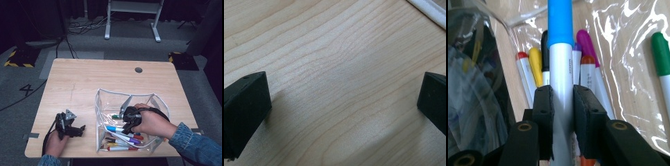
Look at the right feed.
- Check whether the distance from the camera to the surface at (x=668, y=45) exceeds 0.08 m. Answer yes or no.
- yes
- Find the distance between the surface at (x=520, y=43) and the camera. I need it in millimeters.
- about 211 mm
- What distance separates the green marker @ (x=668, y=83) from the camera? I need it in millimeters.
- about 187 mm
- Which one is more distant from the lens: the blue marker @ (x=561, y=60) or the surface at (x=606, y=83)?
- the surface at (x=606, y=83)
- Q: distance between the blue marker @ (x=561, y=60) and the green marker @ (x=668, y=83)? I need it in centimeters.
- about 13.7 cm
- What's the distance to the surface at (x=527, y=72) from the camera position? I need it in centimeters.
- about 19.9 cm
